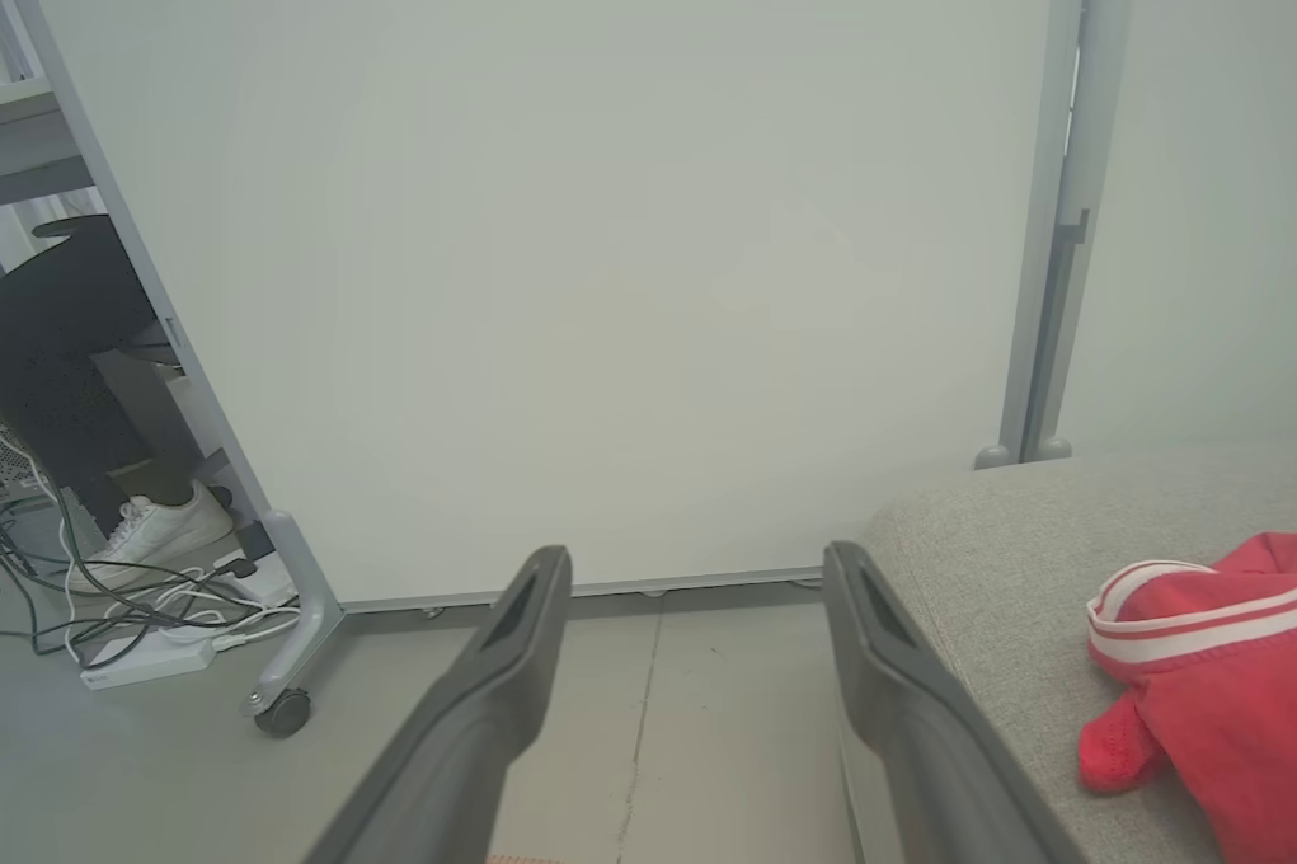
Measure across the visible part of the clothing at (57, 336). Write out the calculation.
True size ≈ 38.4 cm
Endpoints: (18, 266), (128, 464)
Size in the image = √((128 − 18)² + (464 − 266)²) = 227 px
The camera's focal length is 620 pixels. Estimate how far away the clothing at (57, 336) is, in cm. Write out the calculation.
Depth = focal length × true size ÷ size in the image = 620 × 38.4 ÷ 227 = 104.9 cm
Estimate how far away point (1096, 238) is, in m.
0.66
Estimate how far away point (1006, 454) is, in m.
0.78
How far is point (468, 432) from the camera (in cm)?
78.5
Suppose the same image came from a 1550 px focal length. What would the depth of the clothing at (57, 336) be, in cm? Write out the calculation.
Depth = focal length × true size ÷ size in the image = 1550 × 38.4 ÷ 227 = 262.2 cm
